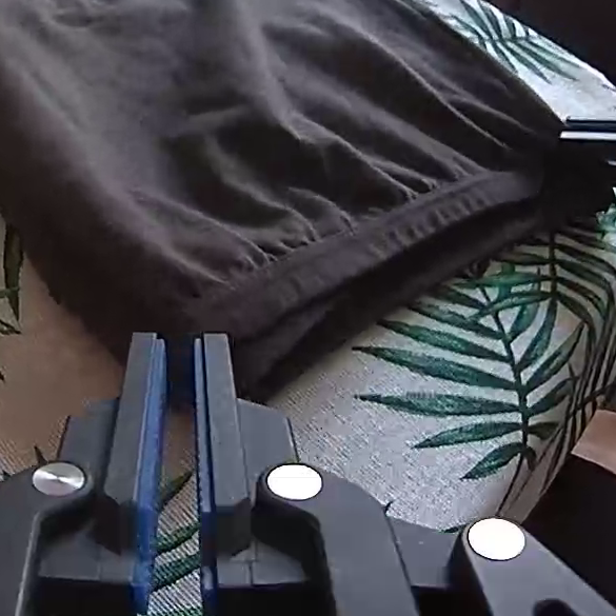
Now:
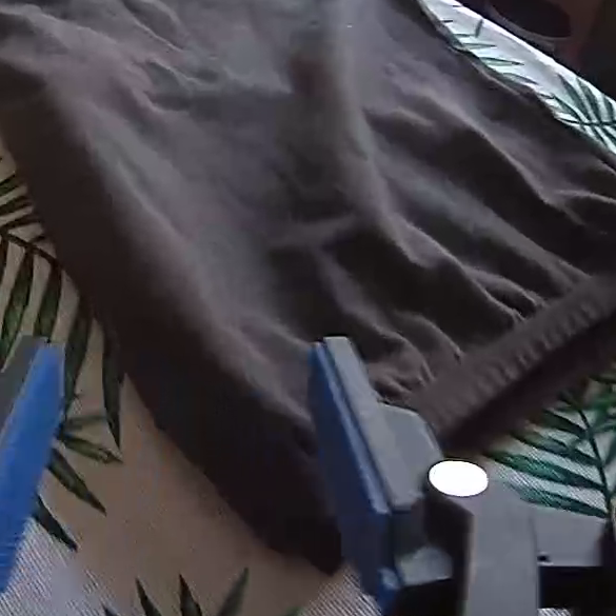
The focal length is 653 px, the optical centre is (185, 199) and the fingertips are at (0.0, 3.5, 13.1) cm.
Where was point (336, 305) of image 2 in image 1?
[226, 184]
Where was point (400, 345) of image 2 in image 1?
[288, 214]
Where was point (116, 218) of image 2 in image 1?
[19, 119]
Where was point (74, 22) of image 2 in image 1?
out of view
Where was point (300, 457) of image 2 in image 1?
[185, 303]
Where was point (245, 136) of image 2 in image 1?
[145, 47]
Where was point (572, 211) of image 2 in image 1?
[466, 113]
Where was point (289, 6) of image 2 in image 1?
out of view
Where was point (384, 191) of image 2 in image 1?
[276, 87]
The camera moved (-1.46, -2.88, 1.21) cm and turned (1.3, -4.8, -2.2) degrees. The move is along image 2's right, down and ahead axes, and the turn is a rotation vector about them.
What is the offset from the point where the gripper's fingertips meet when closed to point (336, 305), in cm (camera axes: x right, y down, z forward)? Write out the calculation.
In image 1: (226, 184)
Lens distortion: small
Corrected for the turn = (226, 184) rotated by (-1.3, 4.8, 2.2) degrees = (282, 201)
Disparity in y = 201 - 305 = -104 px
Pixels from centre = 201 - 199 = 2 px
Depth = (focal length · move down - pixels from centre · move ahead) / disparity = (653 · (-2.88) - 2 · 1.21) / (-104) = (-1880.64 - 2.42) / (-104) = -1883.06 / (-104) = 18.1 cm
Right of the camera = (x - centre x) · depth / focal length = (336 - 185) · 18.1 / 653 = 4.2 cm
Down from the camera = (y - centre y) · depth / focal length = (305 - 199) · 18.1 / 653 = 2.9 cm
Offset = (right, down, depth) - fingertips = (4.2, 2.9, 18.1) - (0.0, 3.5, 13.1) = (4.2, -0.6, 5.0) cm
Would closing now pinch that exact spot? no
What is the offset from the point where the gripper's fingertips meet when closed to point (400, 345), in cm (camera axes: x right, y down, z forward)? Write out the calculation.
In image 1: (288, 214)
Lens distortion: large, but it has little effect on this depth
Corrected for the turn = (288, 214) rotated by (-1.3, 4.8, 2.2) degrees = (344, 234)
Disparity in y = 234 - 345 = -111 px
Pixels from centre = 234 - 199 = 35 px
Depth = (focal length · move down - pixels from centre · move ahead) / disparity = (653 · (-2.88) - 35 · 1.21) / (-111) = (-1880.64 - 42.35) / (-111) = -1922.99 / (-111) = 17.3 cm
Right of the camera ≈ 6.0 cm
Down from the camera ≈ 4.1 cm
Offset = (right, down, depth) - fingertips = (6.0, 4.1, 17.3) - (0.0, 3.5, 13.1) = (6.0, 0.6, 4.2) cm
Would closing now pinch that exact spot? no
